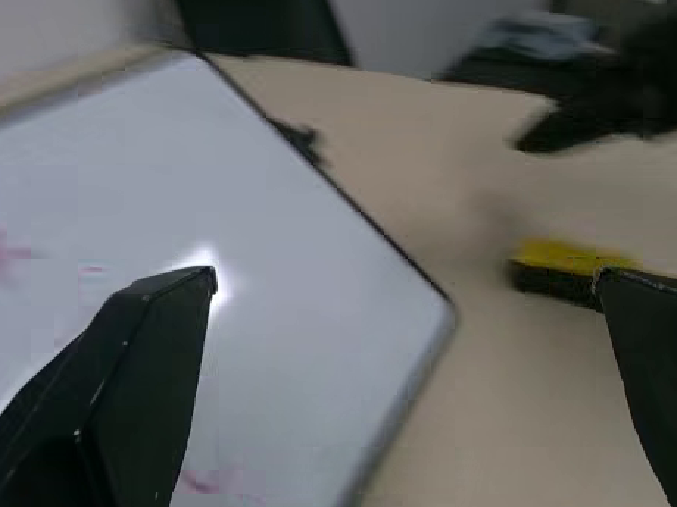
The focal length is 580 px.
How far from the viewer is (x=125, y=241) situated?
0.730 feet

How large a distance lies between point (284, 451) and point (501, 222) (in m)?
0.237

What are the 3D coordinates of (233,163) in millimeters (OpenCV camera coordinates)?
(-49, -42, 273)

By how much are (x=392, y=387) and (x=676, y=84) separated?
199mm

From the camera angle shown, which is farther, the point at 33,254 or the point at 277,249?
the point at 277,249

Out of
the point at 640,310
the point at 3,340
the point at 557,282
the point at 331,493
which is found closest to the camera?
the point at 640,310

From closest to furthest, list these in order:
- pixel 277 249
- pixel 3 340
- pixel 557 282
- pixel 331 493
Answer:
1. pixel 3 340
2. pixel 331 493
3. pixel 277 249
4. pixel 557 282

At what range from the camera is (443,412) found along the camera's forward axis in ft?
0.869

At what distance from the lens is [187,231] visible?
0.784 ft

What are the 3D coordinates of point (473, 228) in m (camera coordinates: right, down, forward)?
(0.089, -0.017, 0.382)

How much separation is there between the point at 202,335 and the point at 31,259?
0.131 metres

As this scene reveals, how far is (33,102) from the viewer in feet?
0.778

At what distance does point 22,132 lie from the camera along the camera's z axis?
0.743 ft

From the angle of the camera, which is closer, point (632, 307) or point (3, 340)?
point (632, 307)

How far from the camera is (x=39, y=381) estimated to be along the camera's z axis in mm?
66

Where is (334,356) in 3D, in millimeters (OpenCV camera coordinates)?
(-1, 43, 243)

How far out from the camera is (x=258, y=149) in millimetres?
286

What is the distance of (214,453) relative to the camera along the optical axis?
198 mm

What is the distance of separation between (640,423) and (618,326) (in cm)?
1.6

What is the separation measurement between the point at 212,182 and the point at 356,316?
88mm

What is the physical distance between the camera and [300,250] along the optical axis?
0.265 meters

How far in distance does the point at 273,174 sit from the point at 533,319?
6.33 inches
